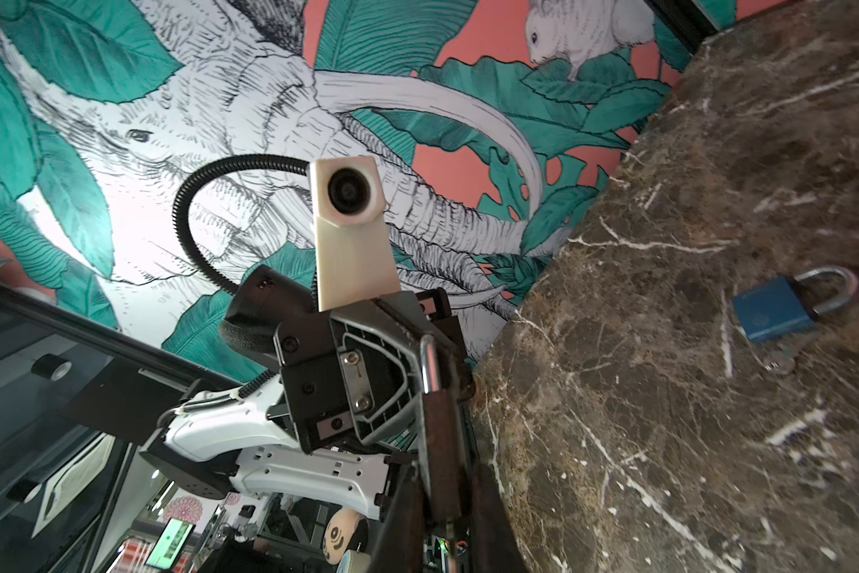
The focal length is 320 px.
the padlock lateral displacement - right: 10.6 inches
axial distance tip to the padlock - 6.4 inches
